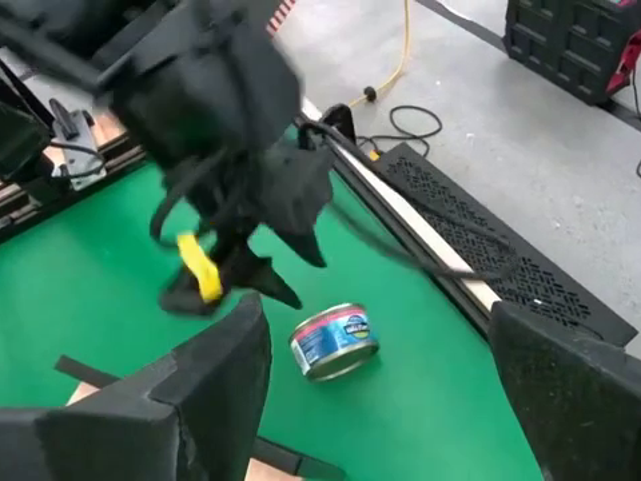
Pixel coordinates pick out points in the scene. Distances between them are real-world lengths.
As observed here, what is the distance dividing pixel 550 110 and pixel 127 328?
1.71 meters

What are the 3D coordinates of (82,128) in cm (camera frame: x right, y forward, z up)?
(-39.7, 74.2, 18.6)

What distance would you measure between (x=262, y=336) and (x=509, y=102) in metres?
1.89

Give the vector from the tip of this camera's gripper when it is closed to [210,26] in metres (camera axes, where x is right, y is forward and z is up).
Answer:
(-0.069, 0.102, 0.122)

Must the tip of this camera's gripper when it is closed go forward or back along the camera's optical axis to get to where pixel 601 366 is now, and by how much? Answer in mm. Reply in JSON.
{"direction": "back", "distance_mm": 41}

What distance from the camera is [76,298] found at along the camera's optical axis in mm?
580

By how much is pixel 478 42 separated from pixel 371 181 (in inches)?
68.66

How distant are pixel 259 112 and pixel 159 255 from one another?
1.345 ft

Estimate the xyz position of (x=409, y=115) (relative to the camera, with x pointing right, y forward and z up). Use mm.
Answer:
(372, 1786, 519)

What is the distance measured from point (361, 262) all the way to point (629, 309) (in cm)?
108.0

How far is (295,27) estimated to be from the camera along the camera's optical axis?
2.31 meters

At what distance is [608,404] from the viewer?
0.06 metres

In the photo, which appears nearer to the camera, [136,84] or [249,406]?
[249,406]

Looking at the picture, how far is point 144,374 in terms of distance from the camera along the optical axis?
69 millimetres

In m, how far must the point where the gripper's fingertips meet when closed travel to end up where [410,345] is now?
0.37

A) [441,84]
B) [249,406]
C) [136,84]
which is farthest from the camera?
[441,84]

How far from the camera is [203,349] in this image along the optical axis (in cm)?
7.7

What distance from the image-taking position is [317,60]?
2.11 meters

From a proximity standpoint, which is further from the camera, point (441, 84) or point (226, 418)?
point (441, 84)

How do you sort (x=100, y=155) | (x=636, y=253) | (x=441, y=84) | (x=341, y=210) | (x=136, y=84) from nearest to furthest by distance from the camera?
(x=136, y=84)
(x=341, y=210)
(x=100, y=155)
(x=636, y=253)
(x=441, y=84)

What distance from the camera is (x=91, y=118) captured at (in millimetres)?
777

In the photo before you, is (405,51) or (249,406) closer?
(249,406)

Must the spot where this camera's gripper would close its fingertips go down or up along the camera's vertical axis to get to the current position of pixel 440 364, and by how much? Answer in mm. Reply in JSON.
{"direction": "down", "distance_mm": 110}

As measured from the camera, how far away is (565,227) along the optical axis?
137.2cm

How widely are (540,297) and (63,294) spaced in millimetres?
728

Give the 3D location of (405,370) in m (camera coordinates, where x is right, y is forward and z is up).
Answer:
(0.090, 0.448, -0.137)

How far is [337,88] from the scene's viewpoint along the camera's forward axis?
1.97m
